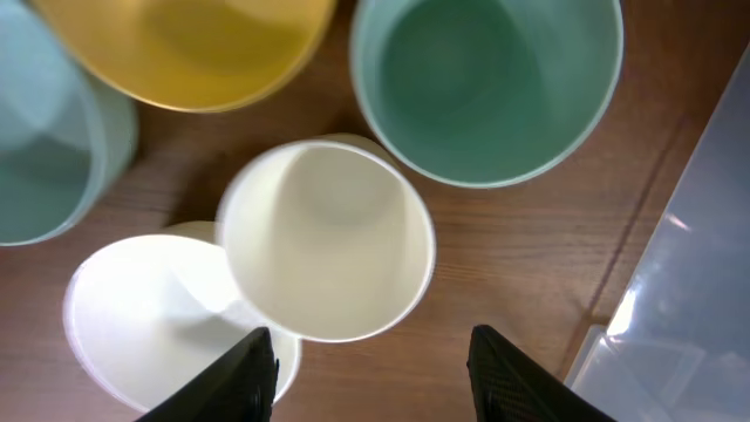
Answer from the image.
For the fingers to point right at the yellow bowl at (196, 54), the wrist-cam view says move up.
Depth-wise, along the approach, the white cup at (326, 232) lies in front of the fingers by 0.117 meters.
Relative to my fingers, the yellow bowl at (196, 54) is on my left.
Measured at the fingertips, my distance to the green bowl at (485, 74) is 0.145 meters.
Depth-wise, along the approach, the yellow bowl at (196, 54) lies in front of the fingers by 0.132 meters.
For alignment with the white cup at (326, 232), the direction of travel is left.
